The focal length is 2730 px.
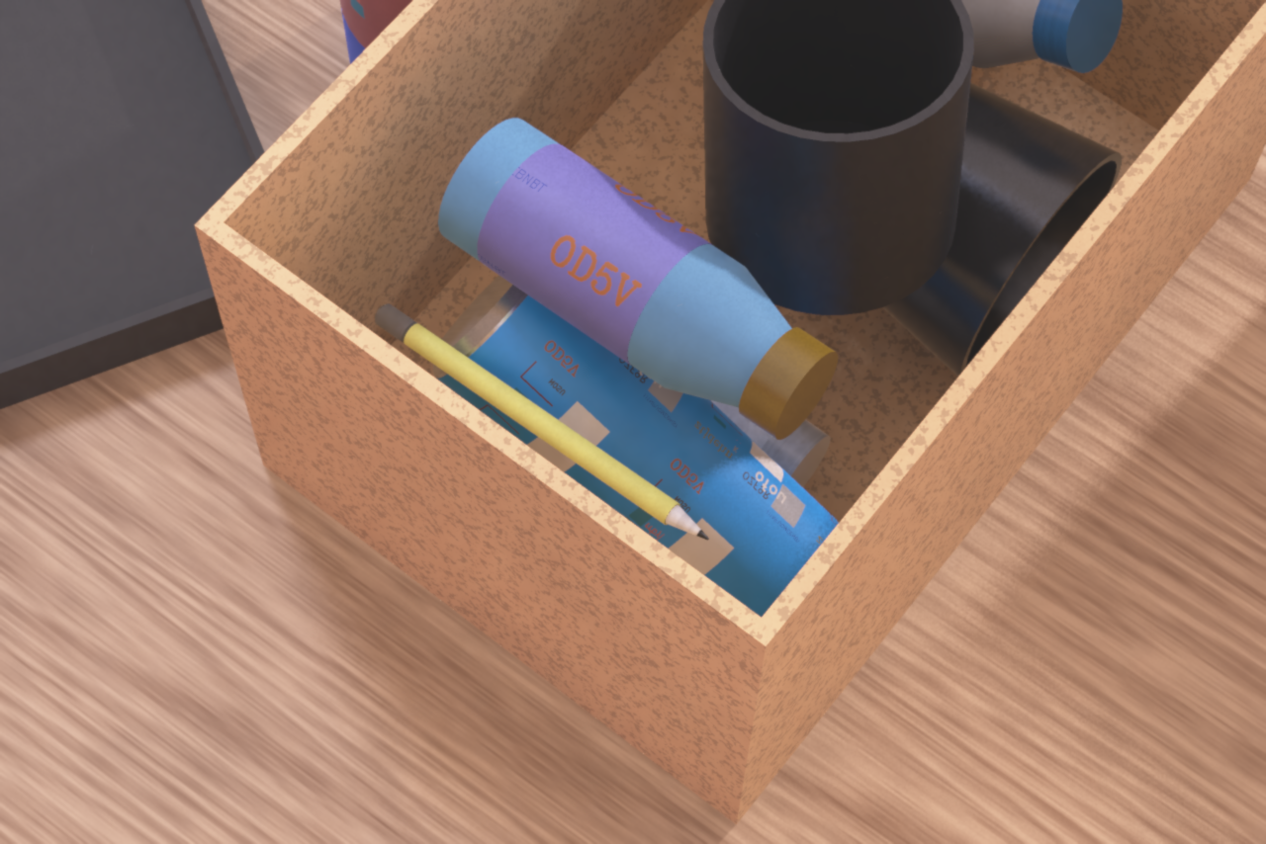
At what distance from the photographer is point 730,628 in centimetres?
72.1

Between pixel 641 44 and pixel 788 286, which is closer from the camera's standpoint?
pixel 788 286

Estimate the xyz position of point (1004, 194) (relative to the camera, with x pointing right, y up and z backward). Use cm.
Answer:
(11.7, 7.2, -86.0)

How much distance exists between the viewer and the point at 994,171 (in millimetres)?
864

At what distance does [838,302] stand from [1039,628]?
0.143m

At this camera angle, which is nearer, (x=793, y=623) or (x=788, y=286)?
(x=793, y=623)

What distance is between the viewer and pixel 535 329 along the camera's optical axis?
817mm

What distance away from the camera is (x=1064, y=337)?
32.45 inches

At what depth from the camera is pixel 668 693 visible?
2.644 feet

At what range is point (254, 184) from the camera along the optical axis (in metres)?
0.768

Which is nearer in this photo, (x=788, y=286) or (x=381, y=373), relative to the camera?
(x=381, y=373)

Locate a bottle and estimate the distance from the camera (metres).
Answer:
(631,278), 0.775 metres

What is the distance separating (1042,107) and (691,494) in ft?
0.772

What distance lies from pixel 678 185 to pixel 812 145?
0.628 ft

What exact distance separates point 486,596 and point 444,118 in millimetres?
150

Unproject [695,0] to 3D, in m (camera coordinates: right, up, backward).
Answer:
(0.023, 0.151, -0.980)

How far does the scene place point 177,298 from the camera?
36.96 inches

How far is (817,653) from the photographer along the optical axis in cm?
79.4
